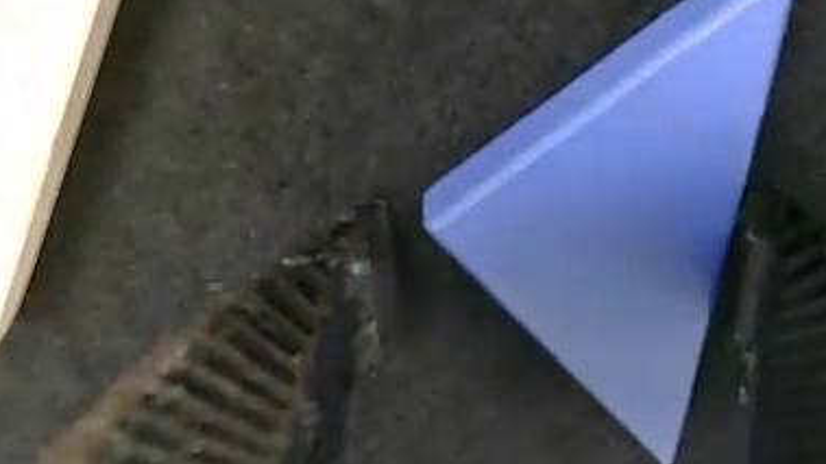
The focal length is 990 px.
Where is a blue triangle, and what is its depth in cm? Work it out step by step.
Pixel: (593, 214)
Opposite edges: (496, 141), (737, 203)
Apparent size = √((737 - 496)² + (203 - 141)²) = 249 px
Physical size ≈ 2.9 cm
Depth = focal length × physical size / apparent size = 990 × 2.9 / 249 = 11.5 cm
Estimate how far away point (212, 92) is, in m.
0.111
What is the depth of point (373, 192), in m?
0.117
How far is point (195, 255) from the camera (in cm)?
12.0
